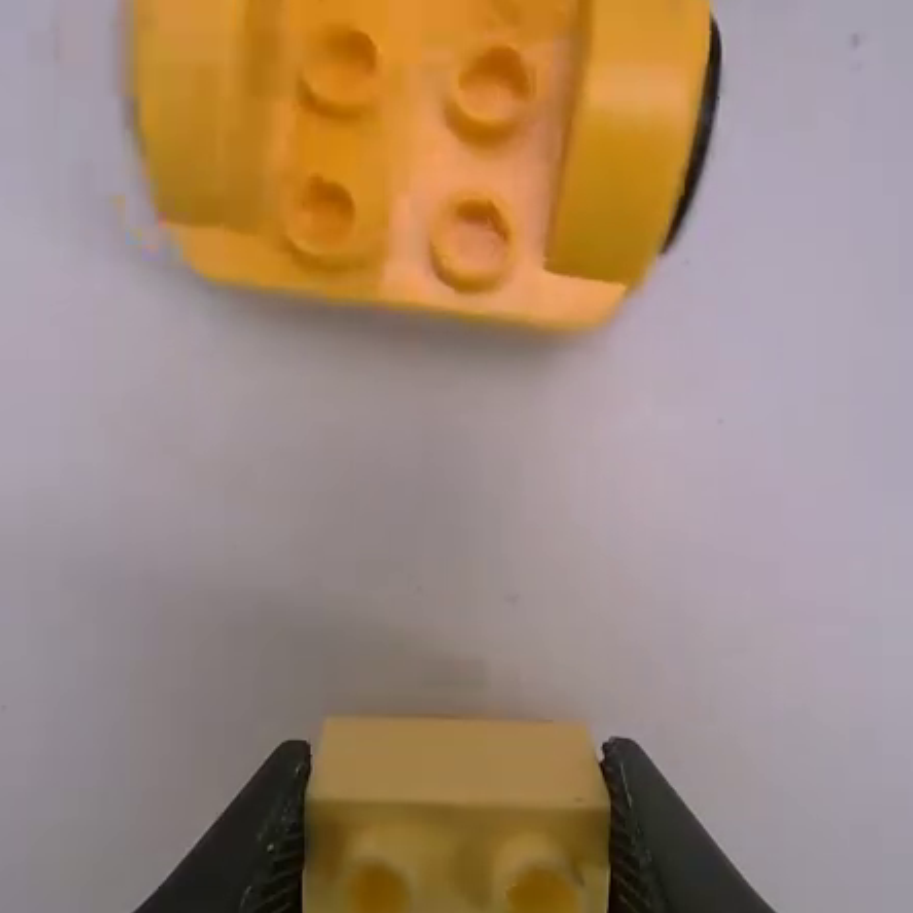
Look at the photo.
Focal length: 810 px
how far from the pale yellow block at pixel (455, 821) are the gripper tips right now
0.010 m away.
